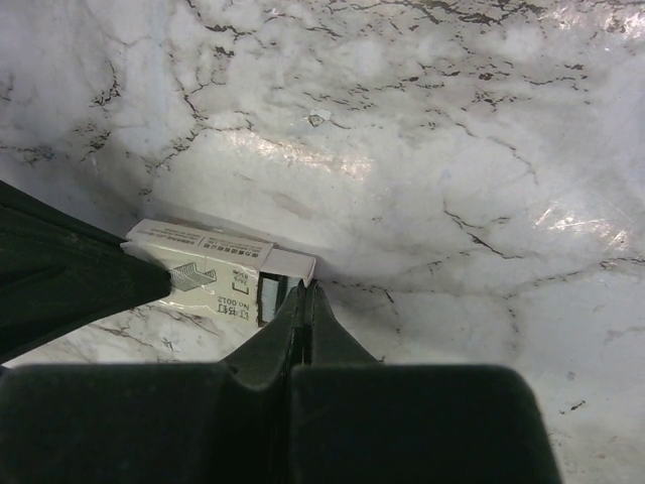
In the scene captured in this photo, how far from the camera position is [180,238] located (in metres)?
0.15

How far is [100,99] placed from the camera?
0.492ft

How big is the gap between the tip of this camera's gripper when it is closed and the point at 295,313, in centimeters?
3.5

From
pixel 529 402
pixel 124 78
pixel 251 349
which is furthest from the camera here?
pixel 124 78

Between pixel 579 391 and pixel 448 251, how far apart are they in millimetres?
71

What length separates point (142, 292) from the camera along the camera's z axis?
0.15 meters

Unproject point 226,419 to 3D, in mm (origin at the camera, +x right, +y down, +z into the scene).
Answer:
(-11, 19, 42)

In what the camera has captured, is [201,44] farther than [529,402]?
Yes

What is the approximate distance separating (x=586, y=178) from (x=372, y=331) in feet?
0.29

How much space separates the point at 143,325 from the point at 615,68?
8.38 inches

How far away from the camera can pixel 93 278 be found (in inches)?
5.40

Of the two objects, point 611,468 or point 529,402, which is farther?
point 611,468

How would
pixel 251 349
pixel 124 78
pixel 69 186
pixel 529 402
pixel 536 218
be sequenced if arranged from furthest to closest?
1. pixel 69 186
2. pixel 124 78
3. pixel 536 218
4. pixel 251 349
5. pixel 529 402

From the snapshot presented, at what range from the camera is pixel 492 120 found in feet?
0.37

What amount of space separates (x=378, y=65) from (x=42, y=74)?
13.3 cm

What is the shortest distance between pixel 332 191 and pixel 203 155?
5.1 centimetres

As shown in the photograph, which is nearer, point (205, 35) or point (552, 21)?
point (552, 21)

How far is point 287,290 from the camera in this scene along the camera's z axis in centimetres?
14.5

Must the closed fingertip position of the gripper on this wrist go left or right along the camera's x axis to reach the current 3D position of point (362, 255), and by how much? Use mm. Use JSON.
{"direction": "right", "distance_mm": 19}

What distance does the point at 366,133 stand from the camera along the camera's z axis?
0.12 metres

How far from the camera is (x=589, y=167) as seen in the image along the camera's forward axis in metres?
0.11

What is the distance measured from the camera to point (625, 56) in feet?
0.32

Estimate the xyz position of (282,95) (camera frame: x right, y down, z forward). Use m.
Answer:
(-0.014, -0.048, 0.128)

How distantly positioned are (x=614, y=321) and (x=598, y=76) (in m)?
0.08

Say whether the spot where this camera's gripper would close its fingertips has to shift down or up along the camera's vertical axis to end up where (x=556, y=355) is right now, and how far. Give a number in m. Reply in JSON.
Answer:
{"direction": "down", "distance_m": 0.019}

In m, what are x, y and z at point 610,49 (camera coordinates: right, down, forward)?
(0.071, -0.048, 0.097)

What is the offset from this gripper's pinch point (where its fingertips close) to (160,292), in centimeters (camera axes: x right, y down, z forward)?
(-5.7, -0.1, 0.3)
